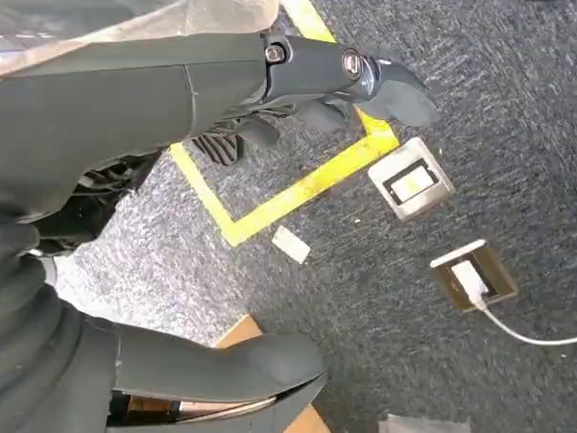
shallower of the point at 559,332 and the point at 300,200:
The point at 559,332
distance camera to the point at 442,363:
31.8 in
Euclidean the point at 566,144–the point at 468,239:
8.4 in
